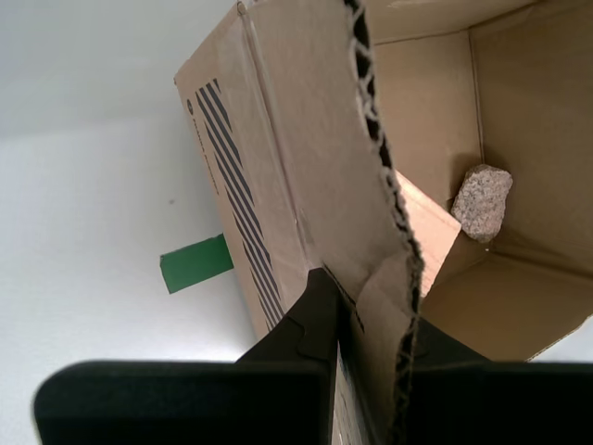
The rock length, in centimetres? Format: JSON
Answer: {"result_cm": 6.1}
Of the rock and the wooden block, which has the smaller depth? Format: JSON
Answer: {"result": "wooden block"}
